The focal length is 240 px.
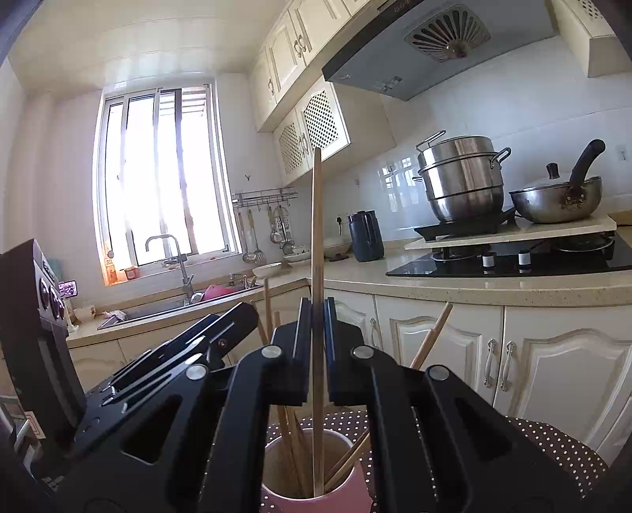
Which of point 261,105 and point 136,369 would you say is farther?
point 261,105

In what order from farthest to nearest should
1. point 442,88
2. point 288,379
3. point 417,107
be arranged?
point 417,107
point 442,88
point 288,379

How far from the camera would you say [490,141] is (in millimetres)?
558

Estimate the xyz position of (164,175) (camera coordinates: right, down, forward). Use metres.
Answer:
(-1.022, -0.453, 1.355)

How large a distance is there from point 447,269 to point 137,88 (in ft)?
7.226

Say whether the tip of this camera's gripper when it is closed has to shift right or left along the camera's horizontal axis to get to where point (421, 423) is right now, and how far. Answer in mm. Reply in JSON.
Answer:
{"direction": "right", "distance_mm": 32}

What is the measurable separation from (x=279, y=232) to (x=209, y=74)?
1402 mm

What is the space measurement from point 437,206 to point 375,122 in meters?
0.658

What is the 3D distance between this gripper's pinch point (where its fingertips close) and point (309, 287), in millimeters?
955

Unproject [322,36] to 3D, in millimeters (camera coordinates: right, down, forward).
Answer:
(23, -934, 800)

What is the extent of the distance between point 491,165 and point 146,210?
69.72 inches

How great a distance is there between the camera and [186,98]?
1.441m

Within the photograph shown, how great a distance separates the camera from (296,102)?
129.4 cm

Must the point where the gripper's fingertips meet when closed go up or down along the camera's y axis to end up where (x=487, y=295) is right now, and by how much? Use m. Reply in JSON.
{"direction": "down", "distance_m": 0.072}

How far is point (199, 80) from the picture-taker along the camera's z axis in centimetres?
143.3

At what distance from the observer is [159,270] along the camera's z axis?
4.137ft

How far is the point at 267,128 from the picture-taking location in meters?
1.570

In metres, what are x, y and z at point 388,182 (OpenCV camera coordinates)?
(0.404, -0.344, 1.315)

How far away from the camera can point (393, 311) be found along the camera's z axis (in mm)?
659

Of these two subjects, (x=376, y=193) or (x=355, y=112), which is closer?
(x=355, y=112)

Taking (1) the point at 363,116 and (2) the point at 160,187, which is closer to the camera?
(1) the point at 363,116

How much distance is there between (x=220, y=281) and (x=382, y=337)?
3.376 ft

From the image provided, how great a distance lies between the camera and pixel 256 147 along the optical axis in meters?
1.596

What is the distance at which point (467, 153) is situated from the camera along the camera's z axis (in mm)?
572

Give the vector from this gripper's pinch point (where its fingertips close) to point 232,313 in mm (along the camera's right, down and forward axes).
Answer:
(-50, 4, 2)

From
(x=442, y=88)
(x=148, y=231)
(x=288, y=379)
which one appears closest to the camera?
(x=288, y=379)

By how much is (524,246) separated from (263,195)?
1.483m
